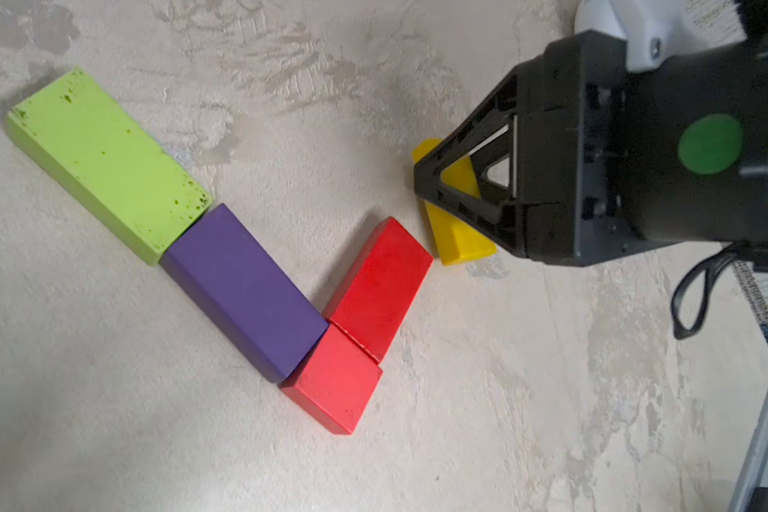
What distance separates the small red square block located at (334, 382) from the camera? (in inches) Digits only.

7.2

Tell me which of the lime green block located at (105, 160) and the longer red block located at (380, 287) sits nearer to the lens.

lime green block

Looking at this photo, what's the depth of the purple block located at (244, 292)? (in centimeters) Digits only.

17.2

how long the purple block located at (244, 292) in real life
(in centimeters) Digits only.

6.1

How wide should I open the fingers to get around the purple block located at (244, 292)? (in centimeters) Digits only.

3.1

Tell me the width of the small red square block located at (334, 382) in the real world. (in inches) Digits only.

1.2

